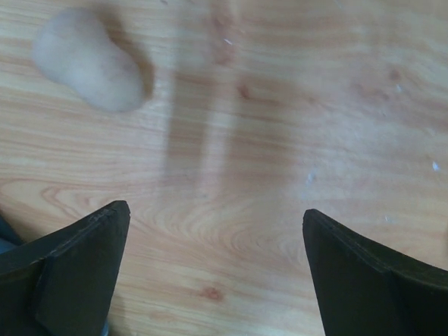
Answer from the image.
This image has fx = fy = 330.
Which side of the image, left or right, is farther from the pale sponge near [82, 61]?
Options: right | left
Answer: right
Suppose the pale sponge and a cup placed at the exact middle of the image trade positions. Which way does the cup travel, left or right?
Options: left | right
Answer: left
